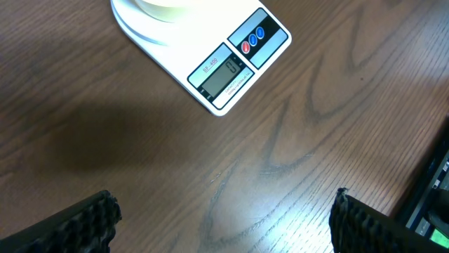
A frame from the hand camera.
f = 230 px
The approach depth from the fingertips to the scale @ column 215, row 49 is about 0.22 m.
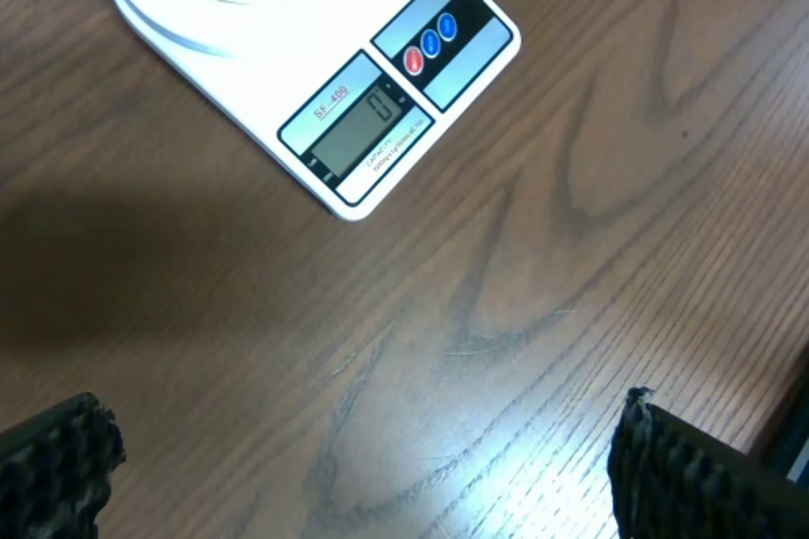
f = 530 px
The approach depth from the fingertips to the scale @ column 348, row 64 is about 0.22 m.
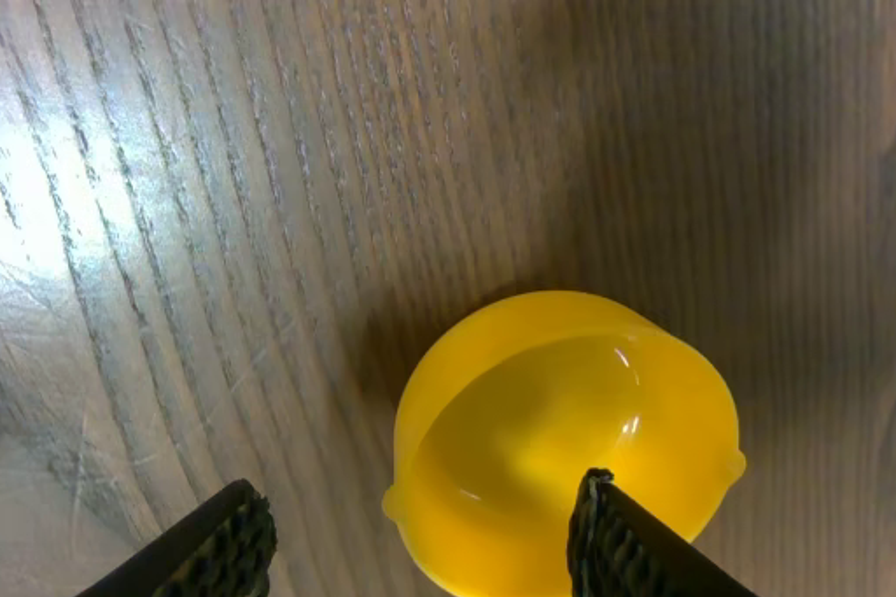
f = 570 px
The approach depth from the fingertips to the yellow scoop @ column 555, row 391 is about 0.03 m.
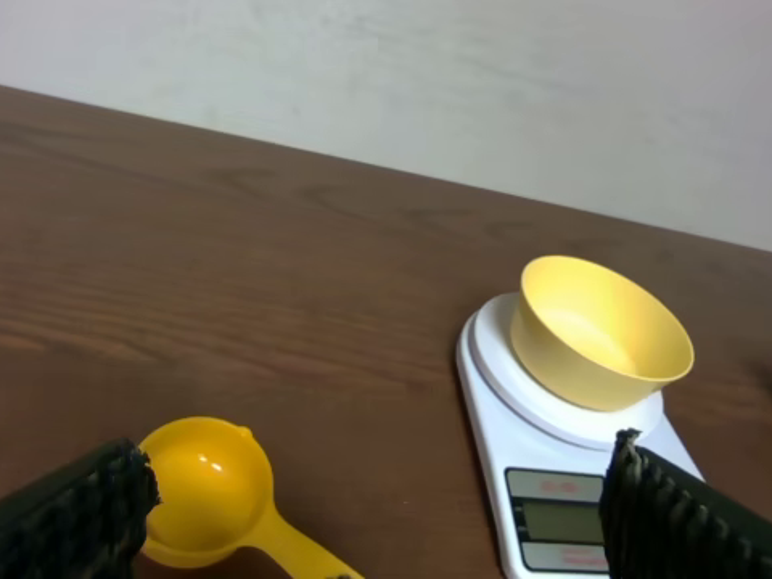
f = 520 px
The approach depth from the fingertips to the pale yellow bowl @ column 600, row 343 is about 0.25 m.
